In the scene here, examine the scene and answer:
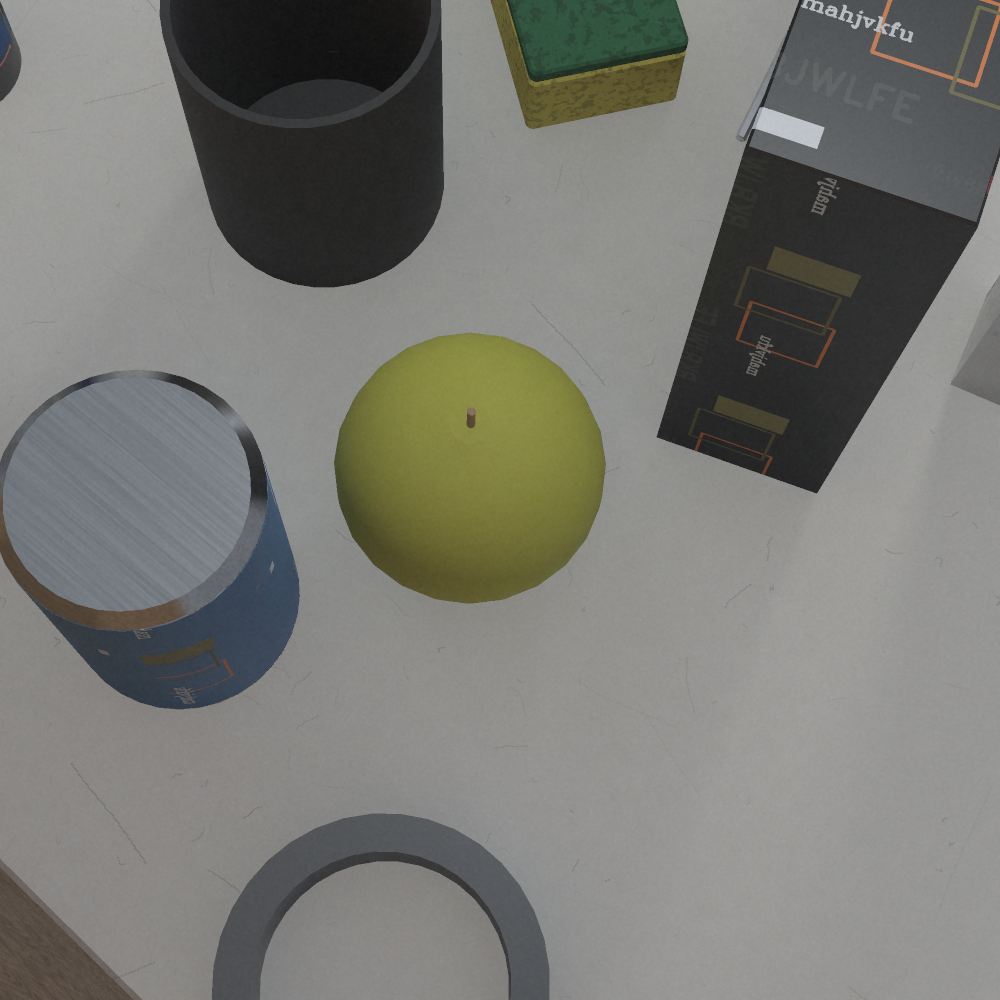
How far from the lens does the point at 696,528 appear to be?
58.6cm

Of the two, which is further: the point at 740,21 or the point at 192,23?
the point at 740,21

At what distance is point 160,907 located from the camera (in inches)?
21.38

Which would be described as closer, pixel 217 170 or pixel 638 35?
pixel 217 170

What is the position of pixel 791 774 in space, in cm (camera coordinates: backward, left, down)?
(-56.1, -9.3, 8.7)

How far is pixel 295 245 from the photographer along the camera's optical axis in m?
0.582

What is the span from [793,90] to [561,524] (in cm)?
15.8

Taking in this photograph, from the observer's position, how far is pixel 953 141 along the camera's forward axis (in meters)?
0.414

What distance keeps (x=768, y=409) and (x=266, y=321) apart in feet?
0.586

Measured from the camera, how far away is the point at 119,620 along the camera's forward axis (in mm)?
461

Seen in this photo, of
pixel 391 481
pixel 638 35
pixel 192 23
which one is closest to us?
pixel 391 481

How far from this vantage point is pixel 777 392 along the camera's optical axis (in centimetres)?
52.8

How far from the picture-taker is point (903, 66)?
1.377 ft

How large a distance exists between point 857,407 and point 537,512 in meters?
0.099

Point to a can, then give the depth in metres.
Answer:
[150, 536], 0.466 metres

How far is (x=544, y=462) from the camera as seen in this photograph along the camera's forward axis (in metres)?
0.516

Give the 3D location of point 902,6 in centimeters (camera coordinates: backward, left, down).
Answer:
(-42.5, -9.7, -11.9)

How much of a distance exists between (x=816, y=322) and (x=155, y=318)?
24.1 cm
